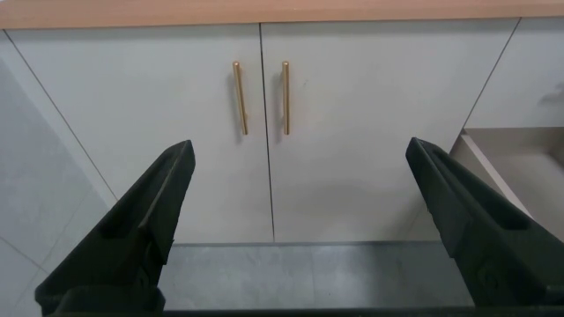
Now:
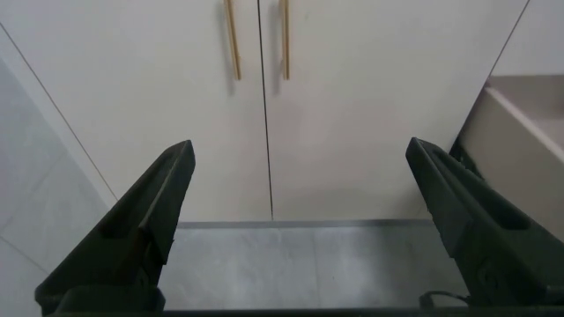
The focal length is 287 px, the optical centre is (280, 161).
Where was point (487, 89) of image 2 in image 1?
[463, 136]
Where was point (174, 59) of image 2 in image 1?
[190, 116]
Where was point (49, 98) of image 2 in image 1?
[80, 146]
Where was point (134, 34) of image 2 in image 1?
[156, 98]
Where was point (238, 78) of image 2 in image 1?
[245, 133]
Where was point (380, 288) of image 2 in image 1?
[371, 304]
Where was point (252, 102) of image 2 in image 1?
[257, 148]
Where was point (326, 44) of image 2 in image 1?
[321, 105]
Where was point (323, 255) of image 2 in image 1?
[320, 273]
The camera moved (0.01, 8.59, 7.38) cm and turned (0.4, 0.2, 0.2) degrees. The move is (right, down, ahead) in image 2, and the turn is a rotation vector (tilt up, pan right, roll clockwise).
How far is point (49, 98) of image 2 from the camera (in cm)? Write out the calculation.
Same point in image 1: (80, 146)
Lens distortion: small
Corrected for the turn = (80, 146) rotated by (-0.4, -0.2, -0.2) degrees = (79, 149)
Shift in y = 149 − 98 = 51 px
Pixels from centre = 149 − 161 = -12 px
Depth = (focal length × move down − pixels from centre × move ahead) / shift = (287 × 8.59 − (-12) × 7.38) / 51 = (2465.33 − (-88.56)) / 51 = 2553.89 / 51 = 50.1 cm
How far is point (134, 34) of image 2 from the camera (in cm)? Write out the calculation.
Same point in image 1: (156, 98)
Lens distortion: small
Corrected for the turn = (156, 98) rotated by (-0.4, -0.2, -0.2) degrees = (155, 100)
Shift in y = 100 − 34 = 66 px
Pixels from centre = 100 − 161 = -61 px
Depth = (focal length × move down − pixels from centre × move ahead) / shift = (287 × 8.59 − (-61) × 7.38) / 66 = (2465.33 − (-450.18)) / 66 = 2915.51 / 66 = 44.2 cm
